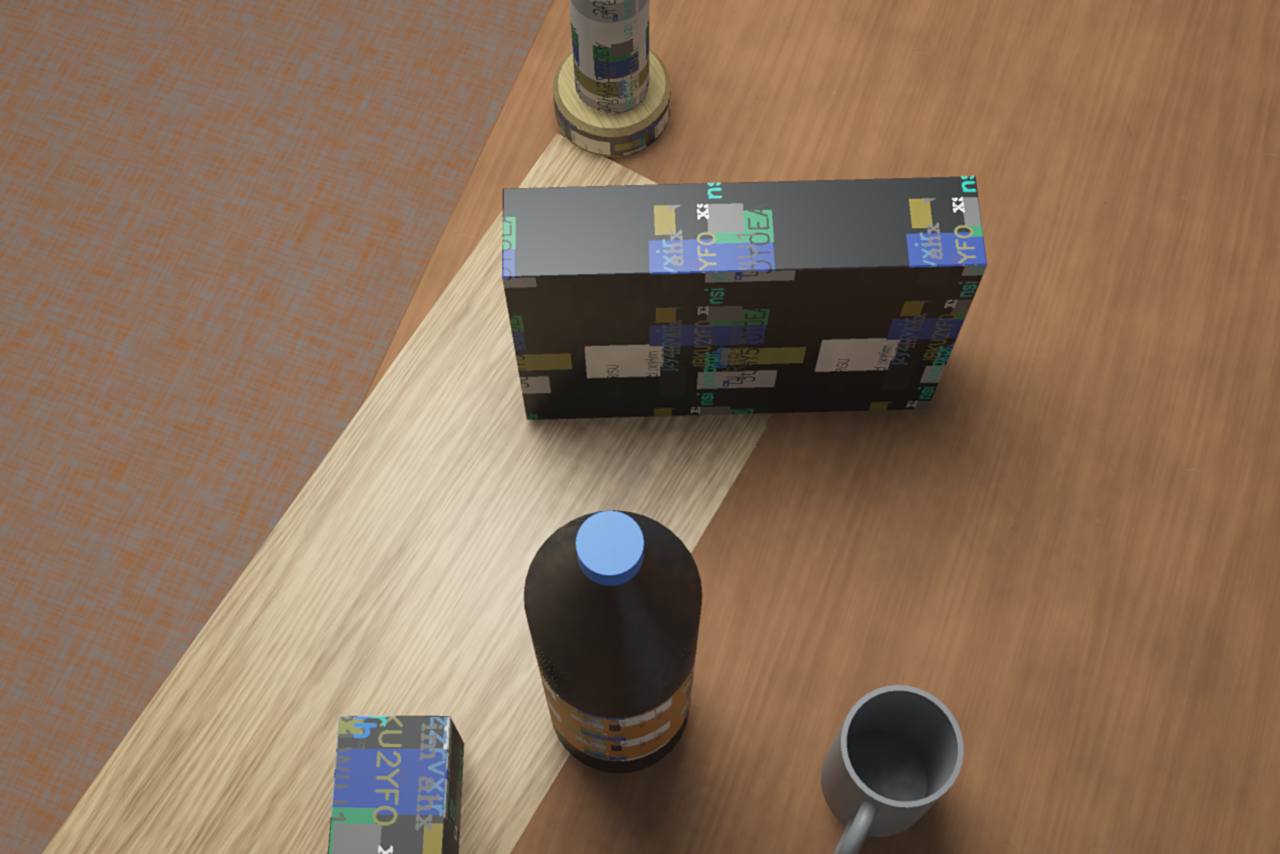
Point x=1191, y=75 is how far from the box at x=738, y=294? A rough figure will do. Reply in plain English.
The real-world distance between the box at x=738, y=294 and point x=1191, y=75 is approximately 481 millimeters.
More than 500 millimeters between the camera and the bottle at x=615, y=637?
Yes
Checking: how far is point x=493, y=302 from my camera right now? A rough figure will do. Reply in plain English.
The camera is separated from point x=493, y=302 by 1097 millimeters.
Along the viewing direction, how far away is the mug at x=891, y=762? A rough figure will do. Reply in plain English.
From the viewpoint of this photo, the mug at x=891, y=762 is 968 millimeters away.
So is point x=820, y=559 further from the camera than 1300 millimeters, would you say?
No
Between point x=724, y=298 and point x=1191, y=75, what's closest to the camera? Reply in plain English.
Of point x=724, y=298 and point x=1191, y=75, the camera is closer to point x=724, y=298.
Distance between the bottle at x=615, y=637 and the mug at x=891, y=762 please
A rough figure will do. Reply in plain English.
The Euclidean distance from the bottle at x=615, y=637 to the mug at x=891, y=762 measures 306 millimeters.
